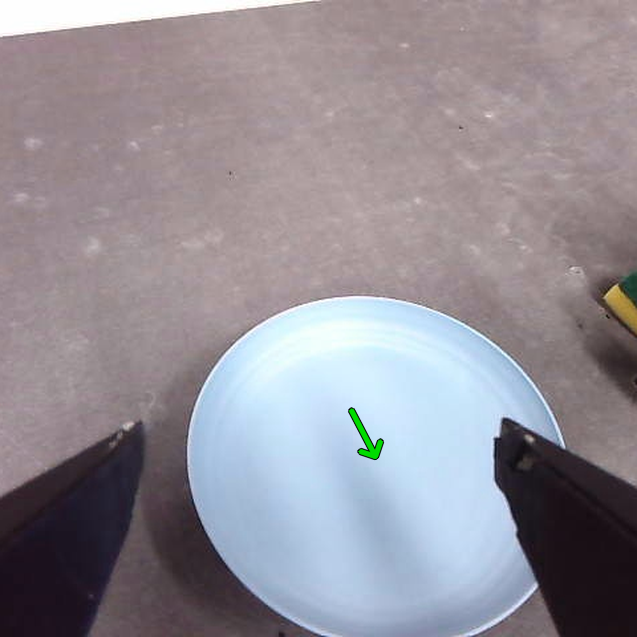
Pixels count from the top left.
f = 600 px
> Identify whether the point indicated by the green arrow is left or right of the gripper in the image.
right
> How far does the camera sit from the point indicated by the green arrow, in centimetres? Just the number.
33.5
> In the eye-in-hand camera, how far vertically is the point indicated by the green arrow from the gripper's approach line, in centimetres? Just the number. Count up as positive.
-11.7
